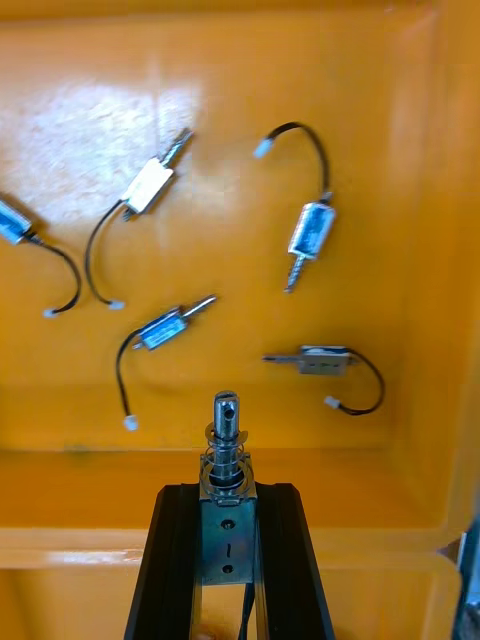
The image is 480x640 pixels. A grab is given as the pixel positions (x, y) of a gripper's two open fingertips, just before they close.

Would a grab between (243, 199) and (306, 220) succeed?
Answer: No

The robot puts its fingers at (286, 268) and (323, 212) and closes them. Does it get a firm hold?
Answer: No

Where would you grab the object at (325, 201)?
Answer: [[274, 230], [334, 251]]

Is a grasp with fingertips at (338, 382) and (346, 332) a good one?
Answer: Yes

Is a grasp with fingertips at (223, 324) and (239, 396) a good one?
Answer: No

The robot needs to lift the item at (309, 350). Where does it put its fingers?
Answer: [[307, 382], [310, 330]]

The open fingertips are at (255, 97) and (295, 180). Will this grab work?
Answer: Yes

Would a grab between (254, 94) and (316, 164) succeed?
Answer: Yes

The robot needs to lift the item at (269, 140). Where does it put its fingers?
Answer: [[265, 113], [291, 159]]

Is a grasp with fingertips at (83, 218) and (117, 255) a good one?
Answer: No

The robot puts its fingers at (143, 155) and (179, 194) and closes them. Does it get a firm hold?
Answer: Yes

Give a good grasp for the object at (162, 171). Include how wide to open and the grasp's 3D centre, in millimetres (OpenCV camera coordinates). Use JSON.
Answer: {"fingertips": [[133, 155], [181, 201]], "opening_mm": 37, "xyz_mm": [-42, -75, 225]}

